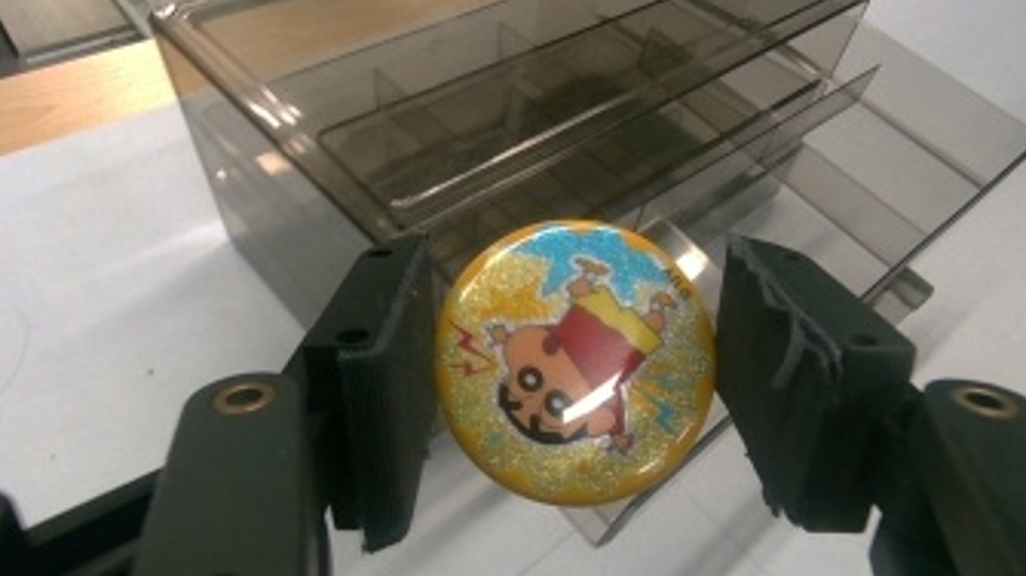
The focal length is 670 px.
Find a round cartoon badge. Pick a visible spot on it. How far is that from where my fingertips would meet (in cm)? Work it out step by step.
Where the fingertips would meet: at (562, 323), depth: about 10.8 cm
Round cartoon badge: at (574, 335), depth: about 9.3 cm
Forward = object depth - fingertip depth = 9.3 - 10.8 = -1.5 cm
Right of the fingertips: about 0.1 cm
Down from the fingertips: about 0.2 cm
Total distance = sqrt(forward^2 + right^2 + down^2) = sqrt((-1.5)^2 + 0.1^2 + 0.2^2) = 1.5 cm
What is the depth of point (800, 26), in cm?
24.3
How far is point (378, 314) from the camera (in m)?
0.085
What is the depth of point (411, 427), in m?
0.088
